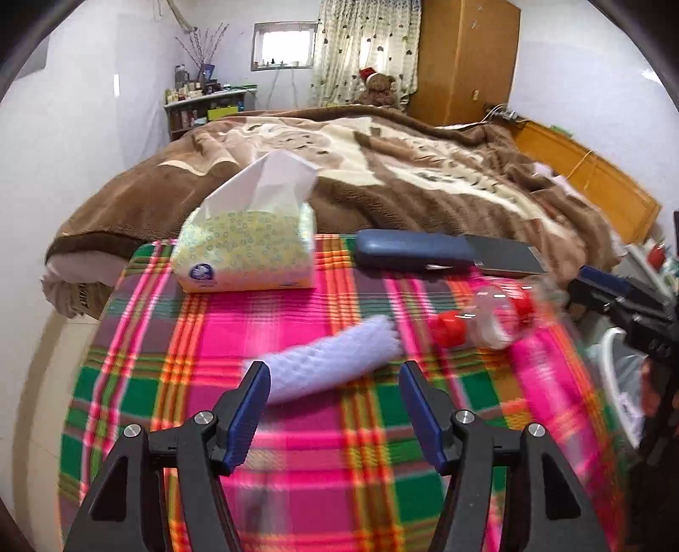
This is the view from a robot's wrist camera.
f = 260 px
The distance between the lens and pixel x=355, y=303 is 24.2 cm.
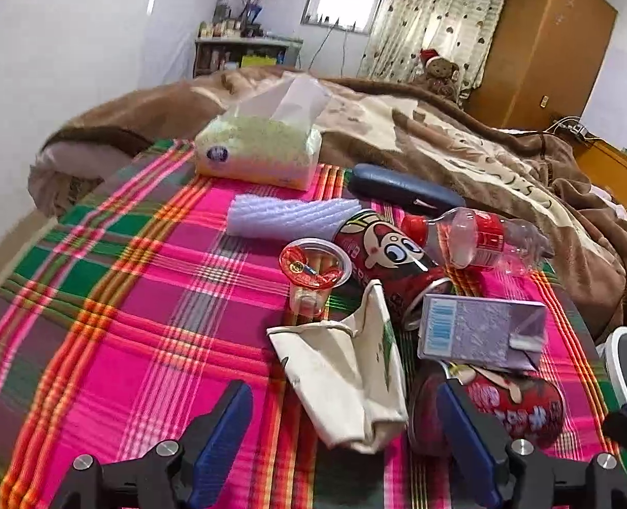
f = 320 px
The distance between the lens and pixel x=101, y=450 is 11.0 cm.
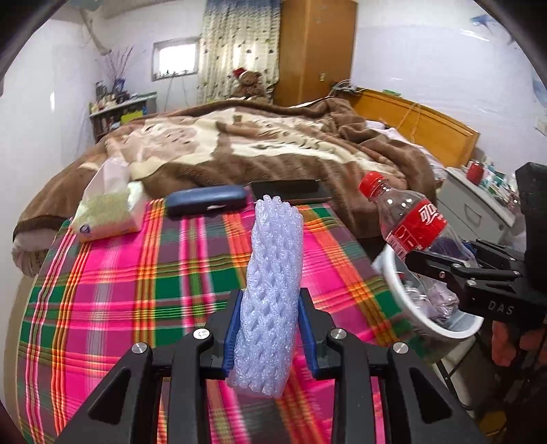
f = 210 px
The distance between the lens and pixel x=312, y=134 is 99.8 cm.
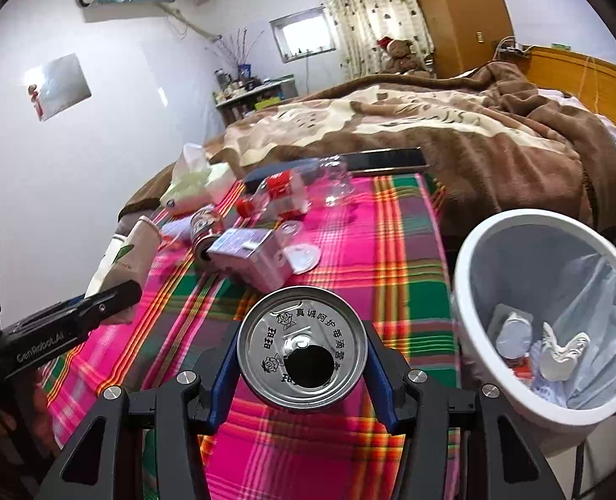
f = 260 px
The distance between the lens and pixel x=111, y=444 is 3.7 cm.
